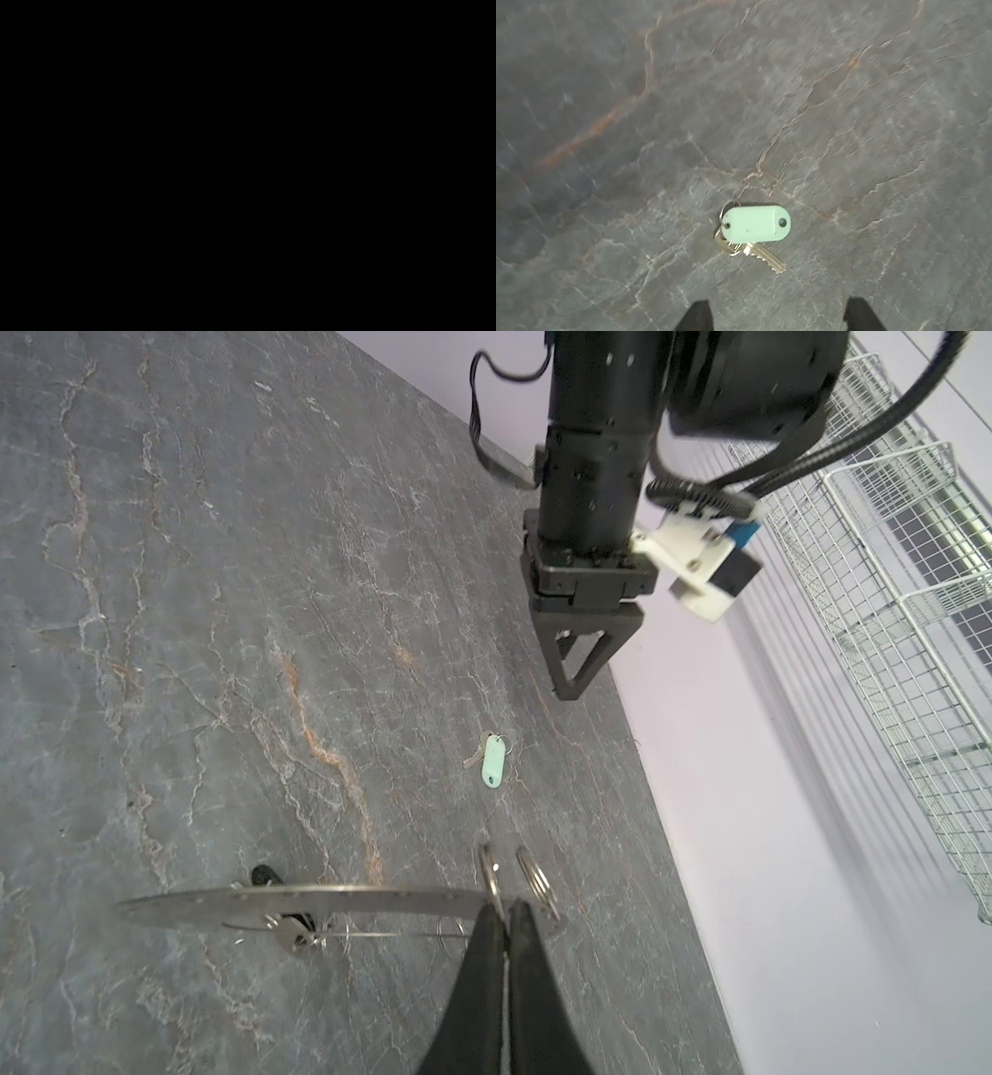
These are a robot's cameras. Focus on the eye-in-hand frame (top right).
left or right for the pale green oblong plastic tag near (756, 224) Left.
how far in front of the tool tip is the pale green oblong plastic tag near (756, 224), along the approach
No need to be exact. 4 inches.
